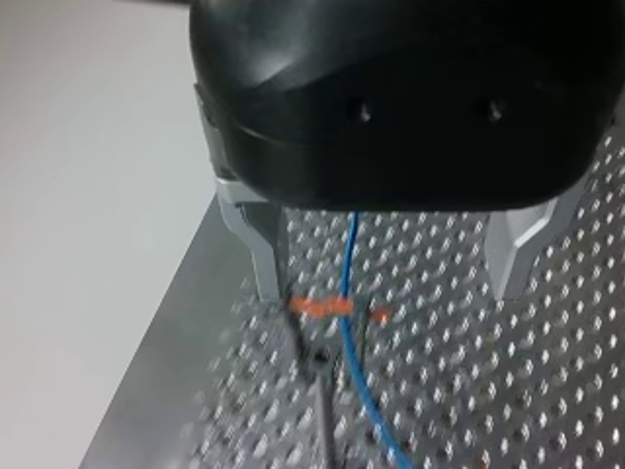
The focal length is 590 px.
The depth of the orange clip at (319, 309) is 14.9 inches.
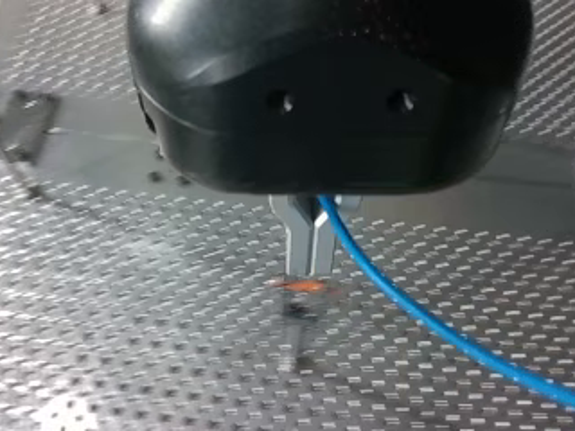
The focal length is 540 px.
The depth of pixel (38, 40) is 26.1 inches.
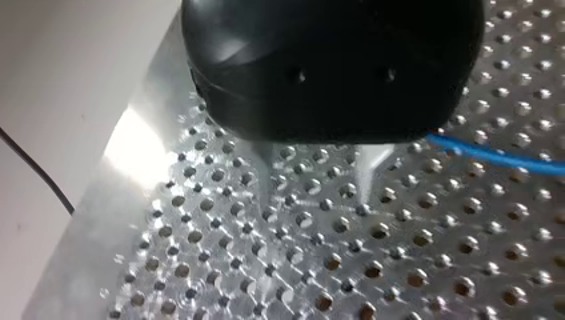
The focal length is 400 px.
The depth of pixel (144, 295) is 8.8 inches.
